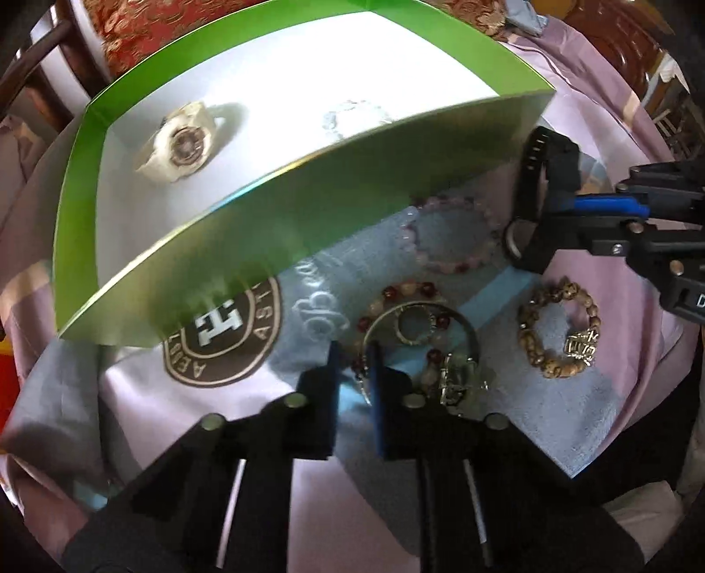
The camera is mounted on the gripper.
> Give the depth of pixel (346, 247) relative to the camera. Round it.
It's 6 in away.
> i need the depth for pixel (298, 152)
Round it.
Approximately 6 in.
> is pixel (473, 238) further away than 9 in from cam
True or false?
False.
